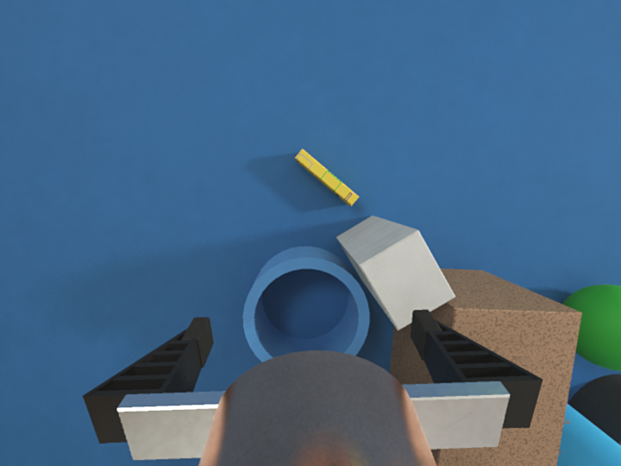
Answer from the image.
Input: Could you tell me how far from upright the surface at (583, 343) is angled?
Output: 14 deg
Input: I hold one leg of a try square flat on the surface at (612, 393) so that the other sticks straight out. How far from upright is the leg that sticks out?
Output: 90 deg
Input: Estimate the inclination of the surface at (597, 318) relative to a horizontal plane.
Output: 63 deg
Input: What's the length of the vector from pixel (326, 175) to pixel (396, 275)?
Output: 0.106 metres
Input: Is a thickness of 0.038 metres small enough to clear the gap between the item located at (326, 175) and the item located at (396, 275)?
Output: no
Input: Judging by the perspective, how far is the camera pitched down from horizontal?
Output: 82 deg
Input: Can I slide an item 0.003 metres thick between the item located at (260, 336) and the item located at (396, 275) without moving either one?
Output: yes
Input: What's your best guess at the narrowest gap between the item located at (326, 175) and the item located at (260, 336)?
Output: 0.043 metres
